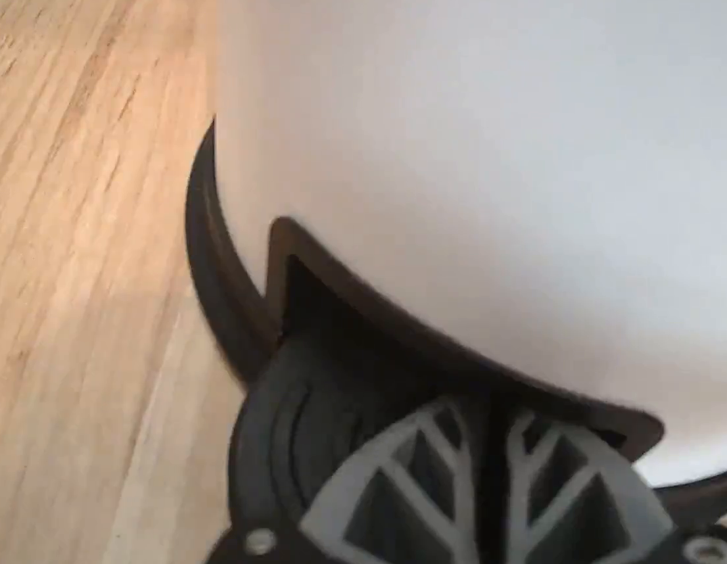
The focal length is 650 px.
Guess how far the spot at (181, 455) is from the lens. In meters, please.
about 0.128 m
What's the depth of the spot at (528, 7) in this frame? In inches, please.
about 2.3 in
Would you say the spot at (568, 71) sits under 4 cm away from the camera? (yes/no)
no
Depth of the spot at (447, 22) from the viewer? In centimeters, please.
about 6.5 cm
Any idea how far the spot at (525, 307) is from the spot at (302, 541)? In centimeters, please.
about 4.0 cm
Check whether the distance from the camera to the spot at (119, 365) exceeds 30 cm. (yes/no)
no
